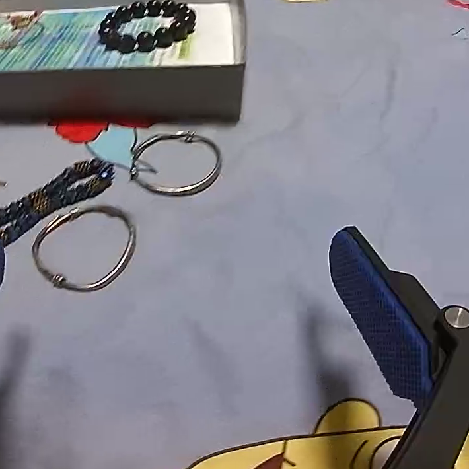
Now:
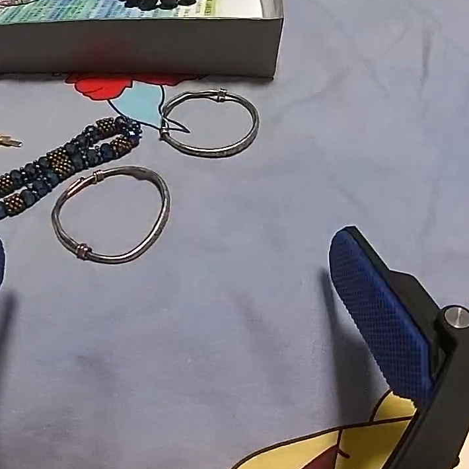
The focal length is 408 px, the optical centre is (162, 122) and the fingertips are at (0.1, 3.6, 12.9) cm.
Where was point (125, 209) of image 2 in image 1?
[96, 243]
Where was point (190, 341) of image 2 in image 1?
[149, 358]
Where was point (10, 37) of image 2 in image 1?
out of view
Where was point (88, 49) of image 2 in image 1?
[69, 96]
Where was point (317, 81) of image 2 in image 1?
[281, 119]
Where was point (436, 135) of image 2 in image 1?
[395, 167]
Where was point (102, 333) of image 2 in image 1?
[73, 351]
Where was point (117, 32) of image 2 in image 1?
[96, 79]
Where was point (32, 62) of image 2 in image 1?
[18, 107]
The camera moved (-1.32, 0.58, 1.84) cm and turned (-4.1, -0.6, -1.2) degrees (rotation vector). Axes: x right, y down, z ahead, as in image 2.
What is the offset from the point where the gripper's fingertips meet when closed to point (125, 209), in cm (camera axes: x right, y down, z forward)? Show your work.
Match in image 1: (96, 243)
Lens distortion: small
Corrected for the turn = (96, 243) rotated by (4.1, 0.6, 1.2) degrees = (99, 210)
Parallax in x = 99 - 125 = -26 px
Pixels from centre = 99 - 162 = -63 px
Depth = (focal length * move right - pixels from centre * move ahead) / parallax = (408 * (-1.32) - (-63) * 1.84) / (-26) = (-538.56 - (-115.92)) / (-26) = -422.64 / (-26) = 16.3 cm
Right of the camera = (x - centre x) * depth / focal length = (125 - 162) * 16.3 / 408 = -1.5 cm
Down from the camera = (y - centre y) * depth / focal length = (209 - 122) * 16.3 / 408 = 3.5 cm
From the fingertips = (right, down, depth) - fingertips = (-1.5, 3.5, 16.3) - (0.1, 3.6, 12.9) = (-1.6, -0.1, 3.4) cm
Is that point where the fingertips would close? no
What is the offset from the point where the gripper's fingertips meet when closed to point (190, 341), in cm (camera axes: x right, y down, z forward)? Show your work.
Match in image 1: (149, 358)
Lens distortion: too large to triangulate
Depth: about 11.0 cm
Right of the camera: about 0.9 cm
Down from the camera: about 6.6 cm
From the fingertips = (right, down, depth) - fingertips = (0.9, 6.6, 11.0) - (0.1, 3.6, 12.9) = (0.8, 3.0, -1.9) cm
Is that point where the fingertips would close? no
